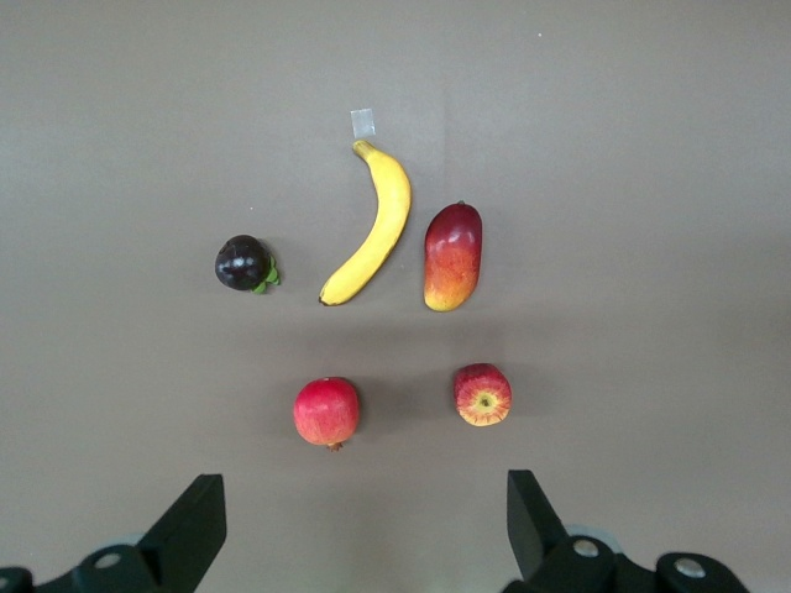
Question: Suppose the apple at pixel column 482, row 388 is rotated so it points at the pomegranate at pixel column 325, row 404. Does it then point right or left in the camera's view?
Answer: Left

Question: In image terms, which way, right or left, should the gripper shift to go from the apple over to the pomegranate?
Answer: Left

